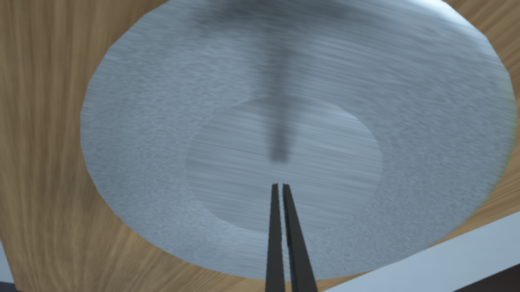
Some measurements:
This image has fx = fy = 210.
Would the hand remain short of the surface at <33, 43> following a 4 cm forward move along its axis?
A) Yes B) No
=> B
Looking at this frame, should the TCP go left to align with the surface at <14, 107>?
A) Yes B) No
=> A
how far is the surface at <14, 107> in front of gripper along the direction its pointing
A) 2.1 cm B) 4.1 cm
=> A
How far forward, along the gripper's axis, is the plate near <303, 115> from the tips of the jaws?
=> 1.1 cm.
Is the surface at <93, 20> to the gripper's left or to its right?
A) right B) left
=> B
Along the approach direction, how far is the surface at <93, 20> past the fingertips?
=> 1.8 cm.
